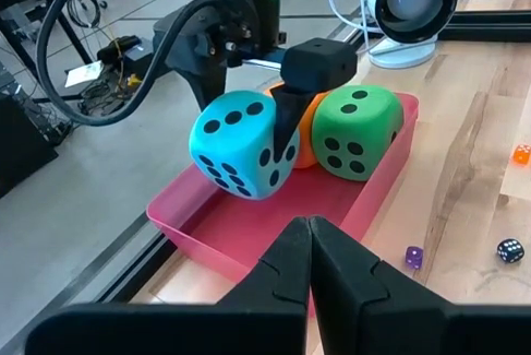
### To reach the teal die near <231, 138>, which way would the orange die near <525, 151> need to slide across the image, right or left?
Left

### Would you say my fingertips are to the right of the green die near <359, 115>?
Nope

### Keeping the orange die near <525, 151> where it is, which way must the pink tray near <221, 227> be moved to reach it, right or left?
Right

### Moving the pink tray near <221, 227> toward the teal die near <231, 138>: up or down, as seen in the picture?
Up

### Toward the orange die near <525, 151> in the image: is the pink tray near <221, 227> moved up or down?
Up

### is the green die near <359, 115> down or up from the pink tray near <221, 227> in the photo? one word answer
Up

